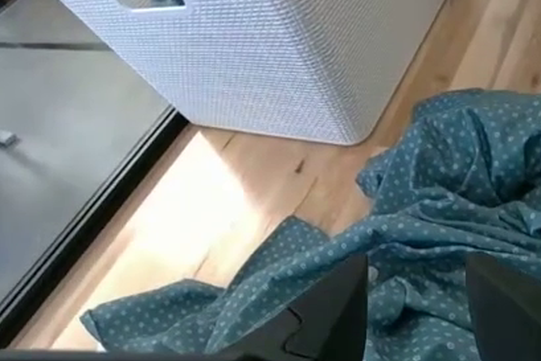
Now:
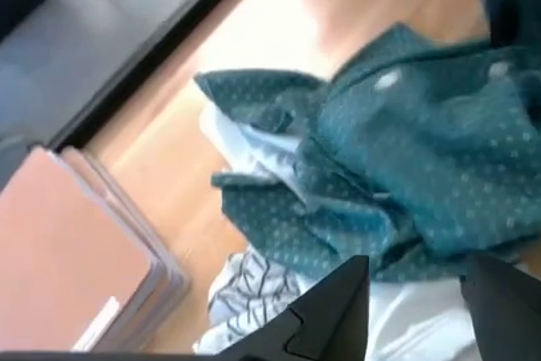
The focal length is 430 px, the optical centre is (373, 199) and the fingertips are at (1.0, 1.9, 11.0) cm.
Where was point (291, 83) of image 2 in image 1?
[187, 299]
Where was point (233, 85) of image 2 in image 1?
[124, 316]
